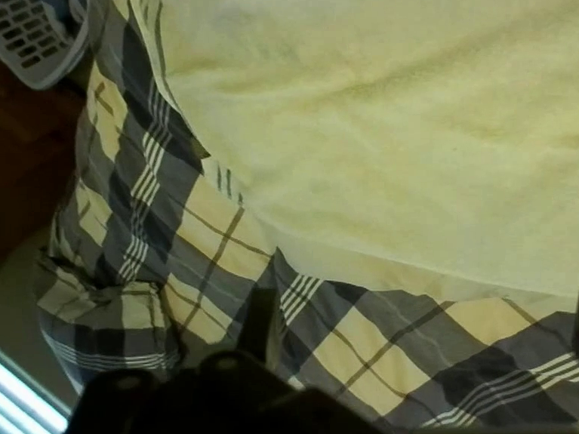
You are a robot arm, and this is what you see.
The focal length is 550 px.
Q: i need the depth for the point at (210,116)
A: roughly 24.3 in
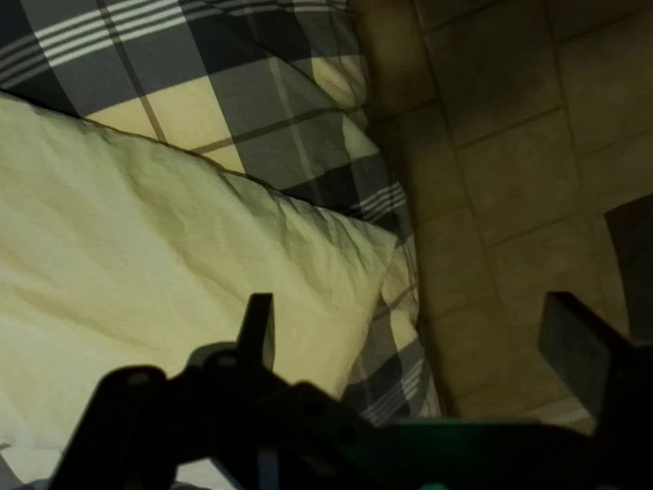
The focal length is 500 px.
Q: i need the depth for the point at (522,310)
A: roughly 61.2 in
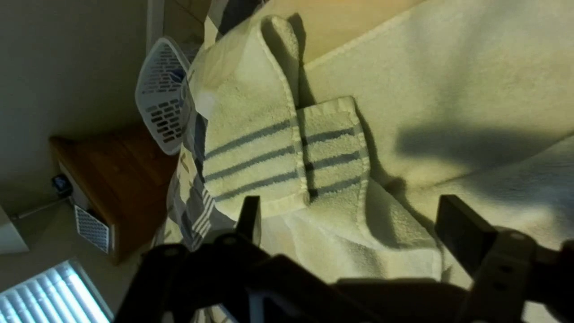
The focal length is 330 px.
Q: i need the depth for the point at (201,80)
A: roughly 18.3 in
